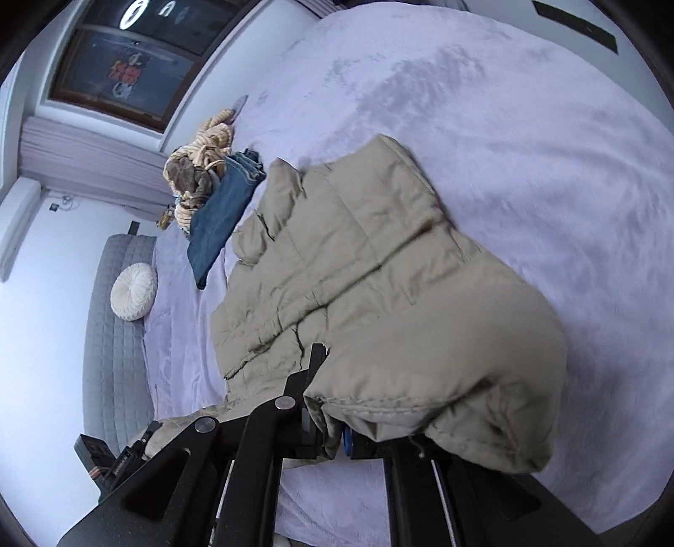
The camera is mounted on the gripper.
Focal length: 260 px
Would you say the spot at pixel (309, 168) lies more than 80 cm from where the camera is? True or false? False.
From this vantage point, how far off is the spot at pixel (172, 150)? I'd estimate 160.0 cm.
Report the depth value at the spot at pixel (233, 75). Maybe 123.6 cm.
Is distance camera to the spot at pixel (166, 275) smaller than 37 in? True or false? False.
